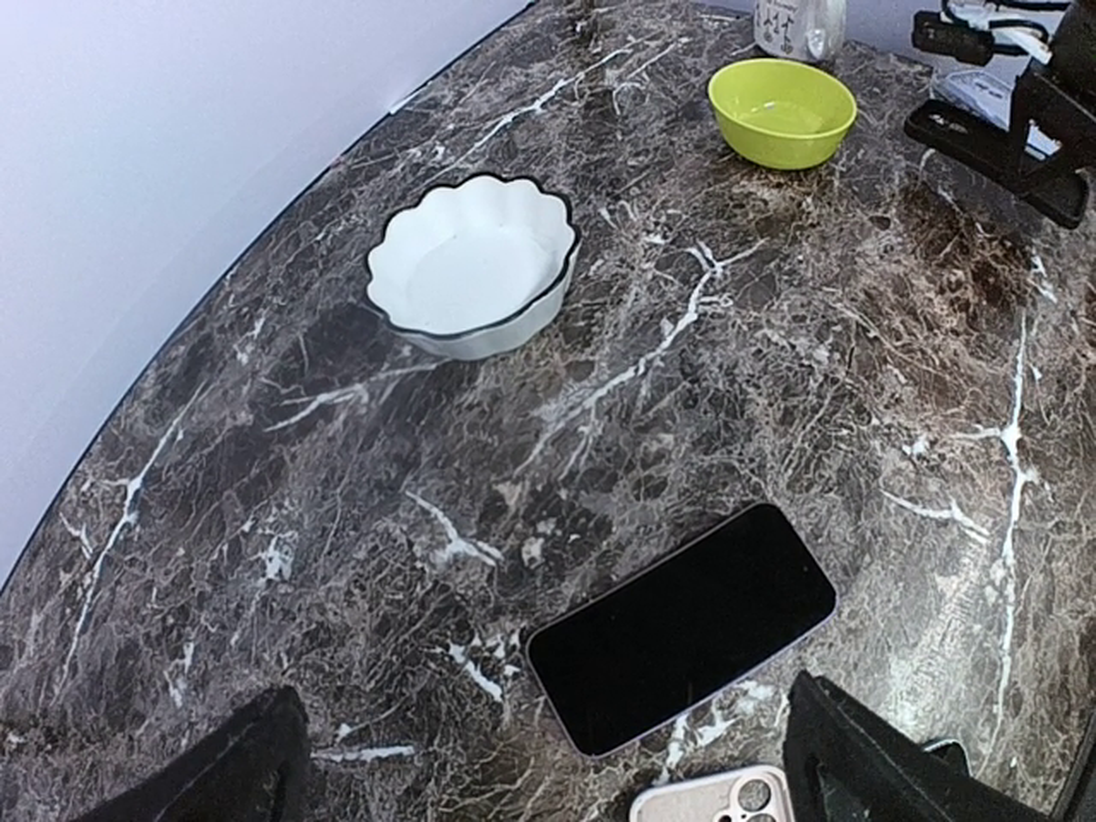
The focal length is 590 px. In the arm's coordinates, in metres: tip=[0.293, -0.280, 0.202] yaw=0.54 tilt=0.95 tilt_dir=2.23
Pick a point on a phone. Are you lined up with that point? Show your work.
Phone: pixel (656, 646)
Spot straight below the gripper: (614, 719)
Offset right in the picture ~ 0.022 m
Offset up in the picture ~ 0.035 m
Picture right, in the arm's axes = (cos(yaw), sin(yaw)) = (cos(0.54), sin(0.54)) = (0.858, 0.514)
Picture up, in the arm's axes = (-sin(yaw), cos(yaw)) = (-0.514, 0.858)
Move = offset right * picture right + offset up * picture up = 0.022 * (0.858, 0.514) + 0.035 * (-0.514, 0.858) = (0.001, 0.041) m
Goal = tip + move = (0.293, -0.280) + (0.001, 0.041) = (0.294, -0.239) m
Distance to move = sqrt(0.001**2 + 0.041**2) = 0.041 m
Lined up (within 0.02 m)? 0.041 >= 0.02, so no
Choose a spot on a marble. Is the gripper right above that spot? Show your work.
Marble: pixel (333, 512)
Spot straight below the gripper: (614, 719)
Offset right in the picture ~ -0.161 m
Offset up in the picture ~ 0.117 m
Picture right, in the arm's axes = (cos(yaw), sin(yaw)) = (cos(0.54), sin(0.54)) = (0.858, 0.514)
Picture up, in the arm's axes = (-sin(yaw), cos(yaw)) = (-0.514, 0.858)
Move = offset right * picture right + offset up * picture up = -0.161 * (0.858, 0.514) + 0.117 * (-0.514, 0.858) = (-0.198, 0.018) m
Goal = tip + move = (0.293, -0.280) + (-0.198, 0.018) = (0.095, -0.262) m
Distance to move = sqrt((-0.198)**2 + 0.018**2) = 0.199 m
Lined up (within 0.02 m)? 0.199 >= 0.02, so no
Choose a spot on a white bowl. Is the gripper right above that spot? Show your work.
White bowl: pixel (470, 266)
Spot straight below the gripper: (614, 719)
Offset right in the picture ~ -0.078 m
Offset up in the picture ~ 0.284 m
Picture right, in the arm's axes = (cos(yaw), sin(yaw)) = (cos(0.54), sin(0.54)) = (0.858, 0.514)
Picture up, in the arm's axes = (-sin(yaw), cos(yaw)) = (-0.514, 0.858)
Move = offset right * picture right + offset up * picture up = -0.078 * (0.858, 0.514) + 0.284 * (-0.514, 0.858) = (-0.213, 0.204) m
Goal = tip + move = (0.293, -0.280) + (-0.213, 0.204) = (0.080, -0.076) m
Distance to move = sqrt((-0.213)**2 + 0.204**2) = 0.295 m
Lined up (within 0.02 m)? 0.295 >= 0.02, so no
